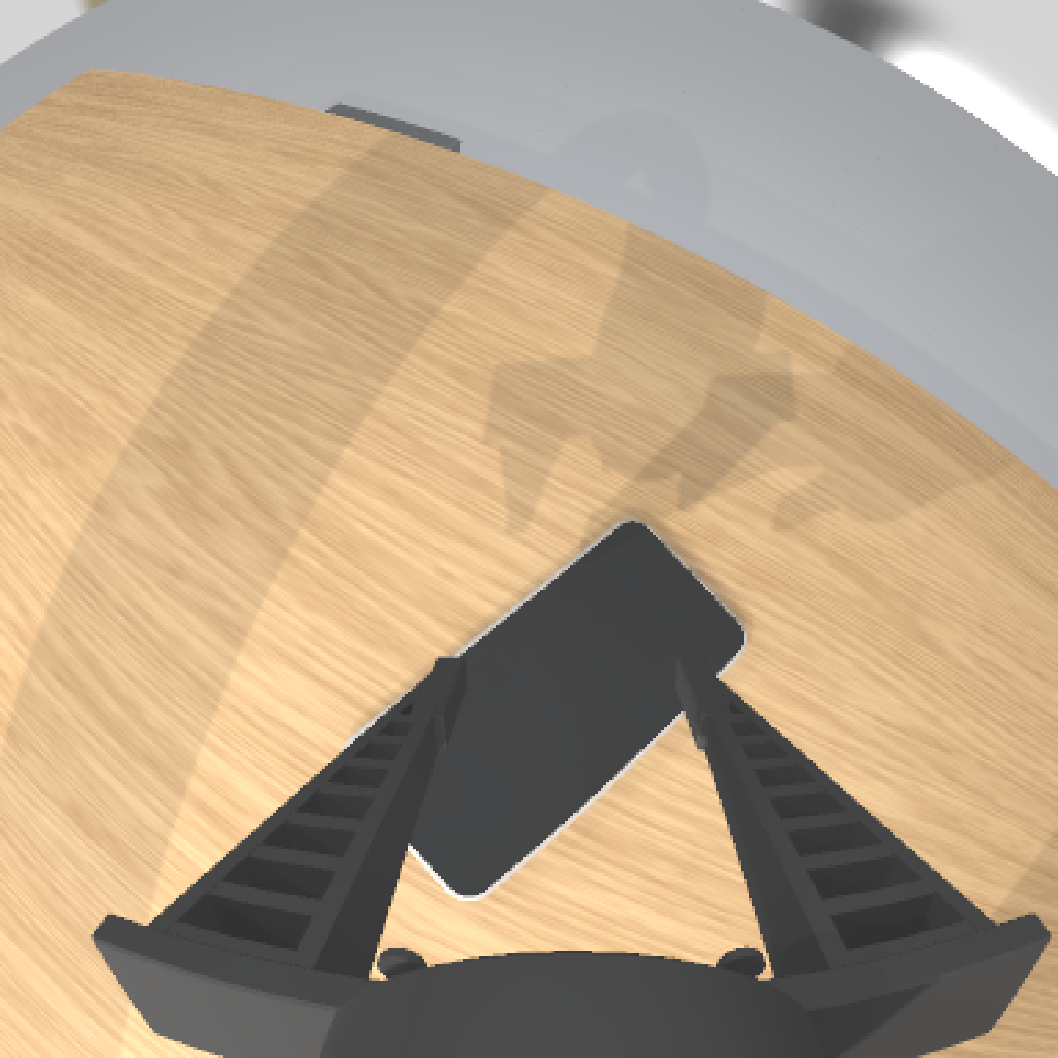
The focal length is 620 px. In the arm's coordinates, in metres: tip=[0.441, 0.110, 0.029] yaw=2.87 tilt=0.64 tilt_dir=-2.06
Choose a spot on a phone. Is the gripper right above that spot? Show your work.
Phone: pixel (563, 703)
Spot straight below the gripper: (547, 701)
Offset right in the picture: about 0.006 m
Offset up in the picture: about 0.000 m
Picture right, in the arm's axes = (cos(yaw), sin(yaw)) = (cos(2.87), sin(2.87)) = (-0.963, 0.268)
Picture up, in the arm's axes = (-sin(yaw), cos(yaw)) = (-0.268, -0.963)
Move = offset right * picture right + offset up * picture up = 0.006 * (-0.963, 0.268) + 0.000 * (-0.268, -0.963) = (-0.006, 0.002) m
Target = tip + move = (0.441, 0.110) + (-0.006, 0.002) = (0.435, 0.112) m
Distance to move = sqrt((-0.006)^2 + 0.002^2) = 0.006 m
Lined up (within 0.02 m)? 0.006 < 0.02, so yes
